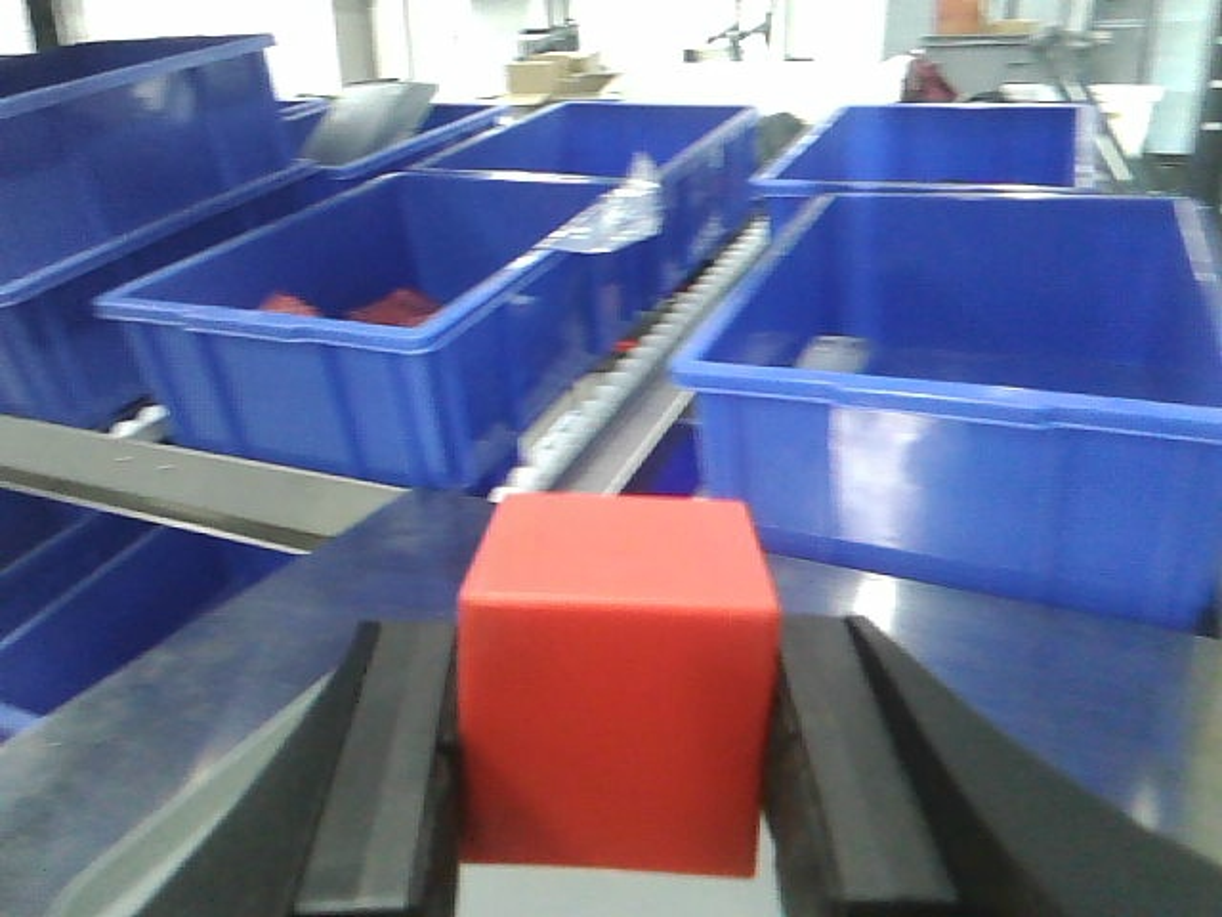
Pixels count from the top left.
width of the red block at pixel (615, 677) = 3 cm
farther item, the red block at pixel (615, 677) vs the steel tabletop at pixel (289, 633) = the steel tabletop
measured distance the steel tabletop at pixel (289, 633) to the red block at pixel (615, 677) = 55 cm
